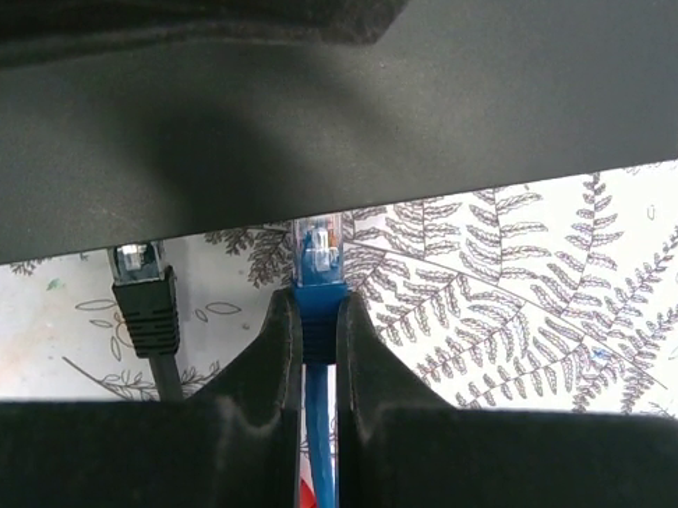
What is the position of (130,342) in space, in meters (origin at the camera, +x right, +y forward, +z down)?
(-0.057, 0.150, 0.024)

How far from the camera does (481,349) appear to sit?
0.556 ft

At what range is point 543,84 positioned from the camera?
119 mm

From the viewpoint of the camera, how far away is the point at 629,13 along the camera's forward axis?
11.6 cm

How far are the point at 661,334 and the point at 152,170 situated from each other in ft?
0.537

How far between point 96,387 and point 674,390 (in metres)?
0.185

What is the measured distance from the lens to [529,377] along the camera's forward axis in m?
0.176

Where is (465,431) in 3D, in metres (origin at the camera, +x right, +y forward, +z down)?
(0.008, 0.034, 0.011)

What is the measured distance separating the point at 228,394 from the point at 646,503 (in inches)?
2.38

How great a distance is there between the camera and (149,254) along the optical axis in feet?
0.417

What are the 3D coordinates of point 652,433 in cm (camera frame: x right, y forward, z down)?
(1.9, 3.4, 1.1)

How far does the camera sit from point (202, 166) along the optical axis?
114mm

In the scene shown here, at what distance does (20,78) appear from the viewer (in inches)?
4.04

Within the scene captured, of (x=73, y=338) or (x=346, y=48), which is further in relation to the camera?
(x=73, y=338)

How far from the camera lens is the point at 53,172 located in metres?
0.109

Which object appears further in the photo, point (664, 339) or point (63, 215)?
point (664, 339)

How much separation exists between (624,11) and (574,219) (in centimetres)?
6.1

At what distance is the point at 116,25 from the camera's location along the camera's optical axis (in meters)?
0.051

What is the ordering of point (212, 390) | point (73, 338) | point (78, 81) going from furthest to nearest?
point (73, 338), point (78, 81), point (212, 390)

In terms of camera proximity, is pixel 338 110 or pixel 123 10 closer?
pixel 123 10

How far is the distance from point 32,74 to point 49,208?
1.06 inches

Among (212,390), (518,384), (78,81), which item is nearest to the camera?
(212,390)

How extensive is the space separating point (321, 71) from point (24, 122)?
2.36 inches
